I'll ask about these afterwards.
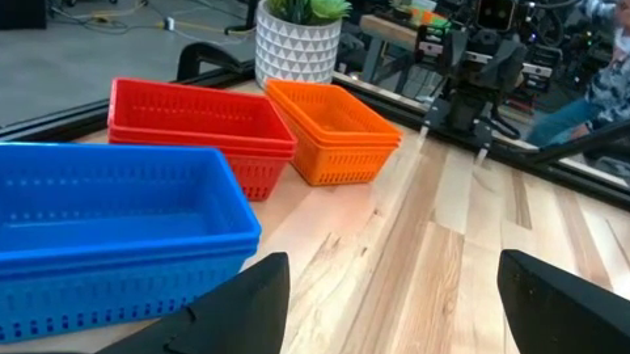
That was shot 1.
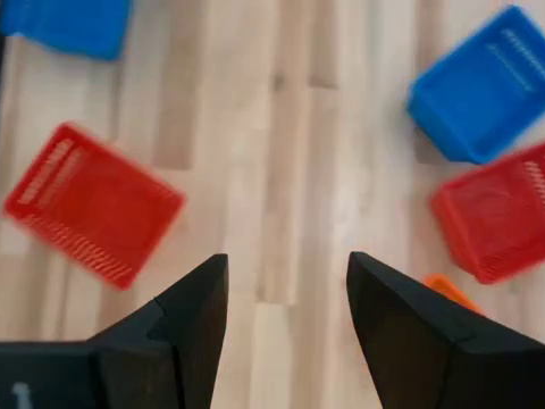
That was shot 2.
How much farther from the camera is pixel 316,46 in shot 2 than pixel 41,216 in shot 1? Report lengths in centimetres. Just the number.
18.1
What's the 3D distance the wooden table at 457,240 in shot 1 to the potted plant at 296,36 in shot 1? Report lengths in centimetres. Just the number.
40.1
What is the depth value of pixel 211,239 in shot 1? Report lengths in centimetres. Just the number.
25.0
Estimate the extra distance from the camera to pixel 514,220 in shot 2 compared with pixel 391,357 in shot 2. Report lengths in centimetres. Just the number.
38.5
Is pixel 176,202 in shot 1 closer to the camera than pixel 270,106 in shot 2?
yes
